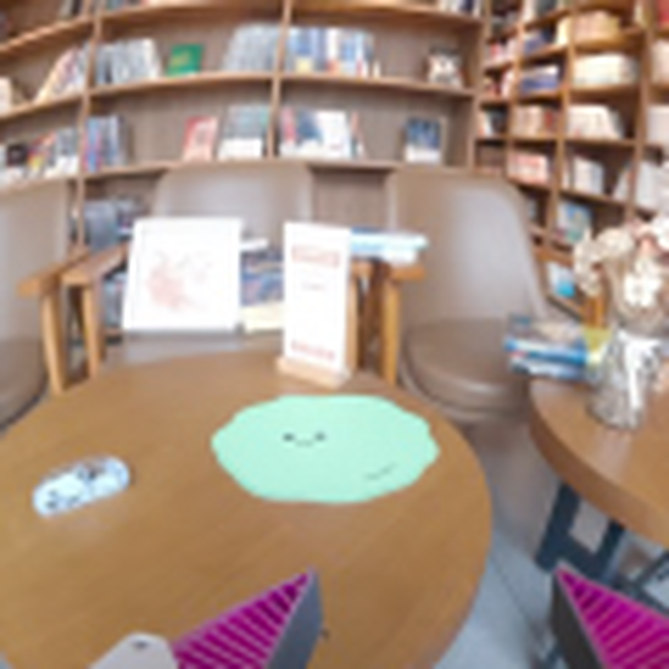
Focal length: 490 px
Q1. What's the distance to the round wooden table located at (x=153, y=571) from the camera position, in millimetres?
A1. 353

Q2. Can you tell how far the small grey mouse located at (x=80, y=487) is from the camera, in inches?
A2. 16.8

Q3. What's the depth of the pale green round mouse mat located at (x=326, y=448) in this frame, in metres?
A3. 0.529

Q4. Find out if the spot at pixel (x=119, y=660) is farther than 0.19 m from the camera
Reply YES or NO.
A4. NO

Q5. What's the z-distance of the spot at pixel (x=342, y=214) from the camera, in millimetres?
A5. 2423

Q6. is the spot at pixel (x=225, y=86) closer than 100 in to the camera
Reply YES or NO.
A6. YES

